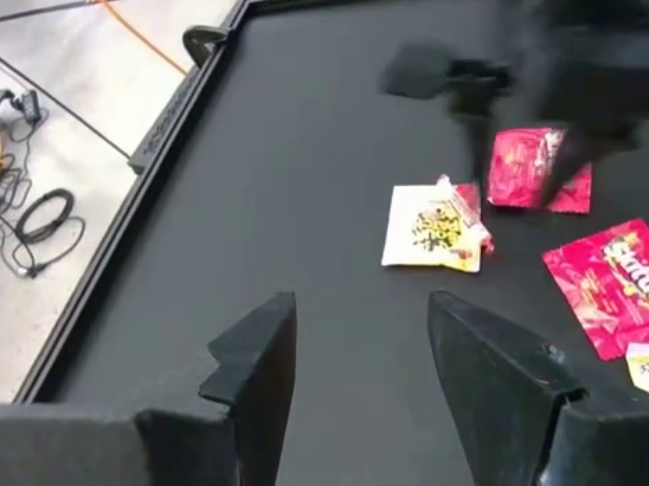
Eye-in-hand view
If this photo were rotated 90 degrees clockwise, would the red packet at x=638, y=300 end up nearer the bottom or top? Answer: Bottom.
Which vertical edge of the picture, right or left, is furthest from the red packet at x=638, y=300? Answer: Left.
